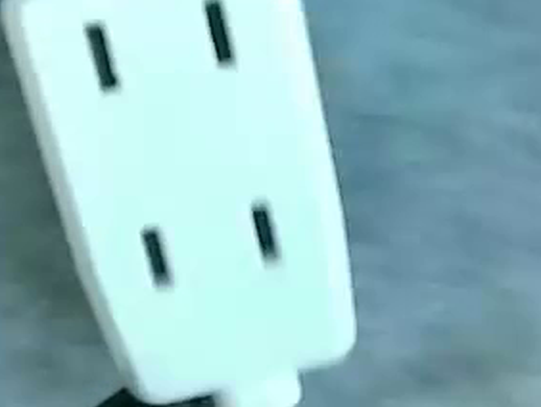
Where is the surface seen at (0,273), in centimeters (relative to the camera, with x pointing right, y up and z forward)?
(-3.7, -1.0, 12.0)

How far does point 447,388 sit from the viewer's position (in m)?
0.127

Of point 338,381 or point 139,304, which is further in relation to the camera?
point 338,381

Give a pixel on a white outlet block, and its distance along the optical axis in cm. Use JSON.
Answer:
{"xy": [181, 160], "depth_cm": 9.9}

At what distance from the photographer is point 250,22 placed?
0.094 meters

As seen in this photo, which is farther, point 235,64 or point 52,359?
point 52,359

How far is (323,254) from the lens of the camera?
0.104 m

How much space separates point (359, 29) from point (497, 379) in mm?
56

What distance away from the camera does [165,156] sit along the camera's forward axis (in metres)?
0.099

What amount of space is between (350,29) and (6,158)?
4.7 cm

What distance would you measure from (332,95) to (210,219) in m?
0.024

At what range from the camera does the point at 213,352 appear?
108mm

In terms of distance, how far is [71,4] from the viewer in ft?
0.304

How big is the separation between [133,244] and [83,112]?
0.017m

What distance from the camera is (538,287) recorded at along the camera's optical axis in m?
0.120

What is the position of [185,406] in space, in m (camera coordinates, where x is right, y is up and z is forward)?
(-0.011, -0.026, 0.110)

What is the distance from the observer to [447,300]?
0.122 meters
